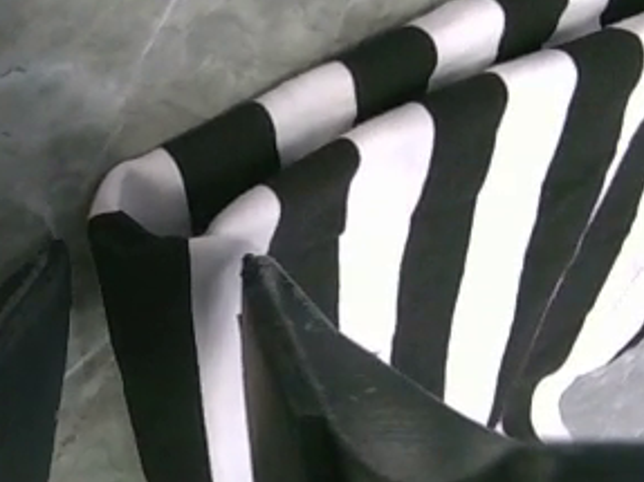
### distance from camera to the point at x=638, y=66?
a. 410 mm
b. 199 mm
b.

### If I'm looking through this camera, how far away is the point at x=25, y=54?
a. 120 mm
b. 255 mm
a.

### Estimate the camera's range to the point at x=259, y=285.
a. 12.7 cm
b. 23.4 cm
a.

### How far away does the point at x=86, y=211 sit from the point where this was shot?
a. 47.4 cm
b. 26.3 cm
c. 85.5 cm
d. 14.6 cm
d.

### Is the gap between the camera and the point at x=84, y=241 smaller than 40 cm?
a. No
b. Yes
b.

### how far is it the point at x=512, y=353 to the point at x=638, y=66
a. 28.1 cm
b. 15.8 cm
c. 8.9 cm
c.

